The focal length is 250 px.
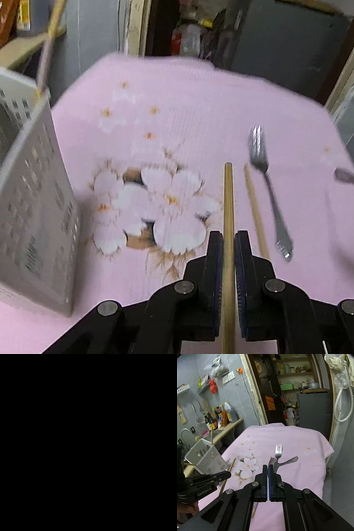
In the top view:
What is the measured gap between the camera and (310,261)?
21.5 cm

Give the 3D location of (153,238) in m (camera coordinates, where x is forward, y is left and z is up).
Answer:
(0.225, 0.023, -0.057)

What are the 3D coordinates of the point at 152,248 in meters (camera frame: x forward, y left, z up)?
(0.219, 0.024, -0.064)

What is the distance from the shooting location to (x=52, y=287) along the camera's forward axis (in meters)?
0.143

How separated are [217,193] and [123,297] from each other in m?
0.145

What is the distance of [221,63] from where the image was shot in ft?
4.053

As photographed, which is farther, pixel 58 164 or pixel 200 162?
pixel 200 162

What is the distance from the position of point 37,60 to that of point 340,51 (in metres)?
1.042

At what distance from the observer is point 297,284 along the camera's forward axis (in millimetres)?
199

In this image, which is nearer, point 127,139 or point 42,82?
point 42,82

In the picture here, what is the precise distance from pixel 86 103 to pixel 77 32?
48.1cm

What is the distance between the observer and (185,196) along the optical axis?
0.845 feet

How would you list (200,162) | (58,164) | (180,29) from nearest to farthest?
1. (58,164)
2. (200,162)
3. (180,29)

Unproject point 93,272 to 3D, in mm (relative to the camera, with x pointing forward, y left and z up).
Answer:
(198, 77, -82)

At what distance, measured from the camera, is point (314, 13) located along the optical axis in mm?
754

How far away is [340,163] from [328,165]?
1.27 inches

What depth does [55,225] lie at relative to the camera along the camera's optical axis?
0.161 metres

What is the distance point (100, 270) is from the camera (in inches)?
7.89

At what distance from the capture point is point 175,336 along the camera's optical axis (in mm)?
68

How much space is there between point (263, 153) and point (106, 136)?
0.204m

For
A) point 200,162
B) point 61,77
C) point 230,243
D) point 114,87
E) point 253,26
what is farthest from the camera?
point 253,26

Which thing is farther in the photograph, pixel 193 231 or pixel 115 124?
pixel 115 124

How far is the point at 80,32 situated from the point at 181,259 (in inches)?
28.43
